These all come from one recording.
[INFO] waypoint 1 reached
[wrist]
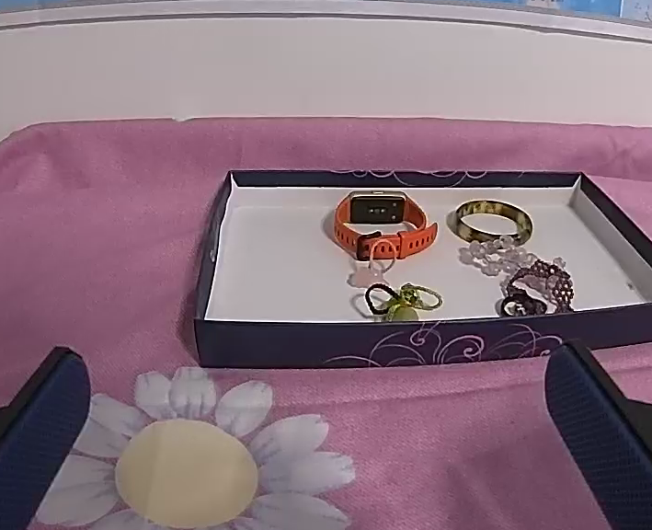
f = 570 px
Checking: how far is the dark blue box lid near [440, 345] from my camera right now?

0.291 meters

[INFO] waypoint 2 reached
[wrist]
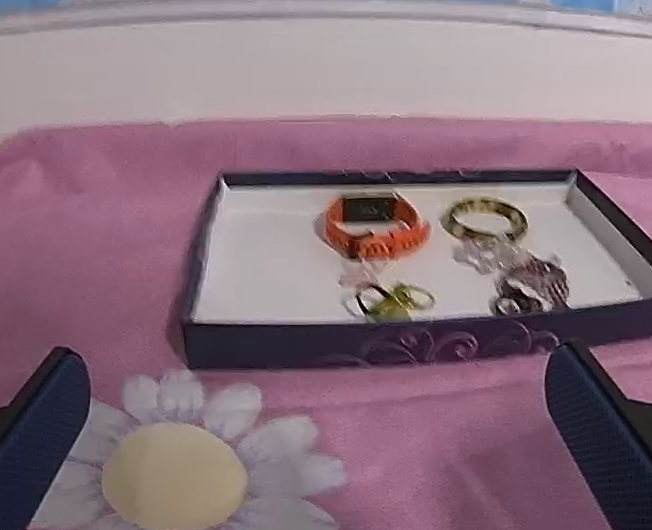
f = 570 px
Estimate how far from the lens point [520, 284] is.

0.353 meters

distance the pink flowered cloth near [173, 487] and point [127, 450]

0.031 meters

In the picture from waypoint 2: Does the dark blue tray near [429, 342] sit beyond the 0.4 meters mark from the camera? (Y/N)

N

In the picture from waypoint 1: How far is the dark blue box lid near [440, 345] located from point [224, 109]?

0.320 meters

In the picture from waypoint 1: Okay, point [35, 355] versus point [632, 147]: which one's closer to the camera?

point [35, 355]

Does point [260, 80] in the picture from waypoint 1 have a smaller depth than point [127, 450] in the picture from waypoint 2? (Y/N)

N

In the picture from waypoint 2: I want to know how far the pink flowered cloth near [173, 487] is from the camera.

0.223 meters

